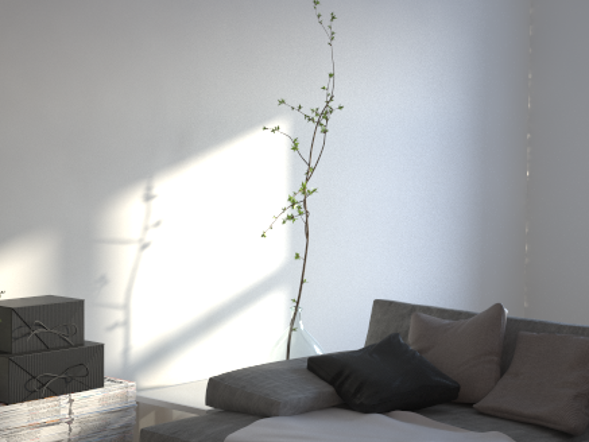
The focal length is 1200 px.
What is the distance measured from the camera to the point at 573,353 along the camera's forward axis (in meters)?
4.23

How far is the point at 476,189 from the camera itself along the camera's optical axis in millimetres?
6596

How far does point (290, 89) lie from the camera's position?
5355 mm

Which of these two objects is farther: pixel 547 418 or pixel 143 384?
pixel 143 384

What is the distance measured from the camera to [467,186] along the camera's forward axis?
6522 millimetres

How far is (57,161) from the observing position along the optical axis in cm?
435

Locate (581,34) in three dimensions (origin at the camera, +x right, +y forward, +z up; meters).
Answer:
(1.59, 6.77, 1.04)

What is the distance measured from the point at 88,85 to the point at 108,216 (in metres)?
0.51

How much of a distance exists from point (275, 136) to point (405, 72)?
3.43 ft

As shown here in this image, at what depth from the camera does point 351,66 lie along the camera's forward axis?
569 centimetres

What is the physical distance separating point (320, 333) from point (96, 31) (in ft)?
6.19

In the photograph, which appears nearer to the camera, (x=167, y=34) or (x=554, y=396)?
(x=554, y=396)

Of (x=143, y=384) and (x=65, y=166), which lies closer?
(x=65, y=166)

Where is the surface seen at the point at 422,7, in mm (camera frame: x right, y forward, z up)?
(647, 6121, 1085)

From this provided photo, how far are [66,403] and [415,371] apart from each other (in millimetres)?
1229

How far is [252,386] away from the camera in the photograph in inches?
164

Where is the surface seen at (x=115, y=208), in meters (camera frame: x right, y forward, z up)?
(-0.69, 4.58, 0.05)

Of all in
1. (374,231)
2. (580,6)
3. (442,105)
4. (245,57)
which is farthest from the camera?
(580,6)

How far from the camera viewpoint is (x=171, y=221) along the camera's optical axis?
482cm

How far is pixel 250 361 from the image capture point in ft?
17.1

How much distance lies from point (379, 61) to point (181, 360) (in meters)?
1.88

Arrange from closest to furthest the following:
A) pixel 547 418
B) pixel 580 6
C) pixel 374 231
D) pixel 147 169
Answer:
pixel 547 418 < pixel 147 169 < pixel 374 231 < pixel 580 6

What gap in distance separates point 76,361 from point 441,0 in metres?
3.07
